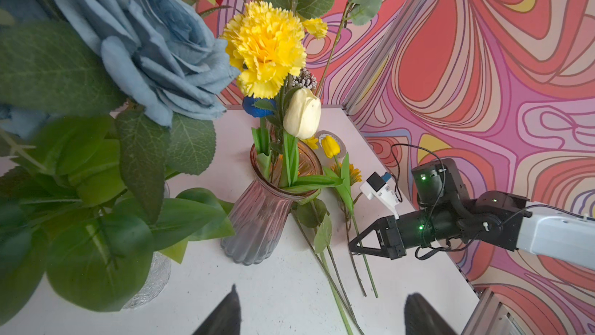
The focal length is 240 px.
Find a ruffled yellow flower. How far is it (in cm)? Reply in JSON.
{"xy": [263, 34], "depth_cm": 17.7}
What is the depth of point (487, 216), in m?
0.363
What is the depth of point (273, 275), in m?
0.434
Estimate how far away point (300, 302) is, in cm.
42.9
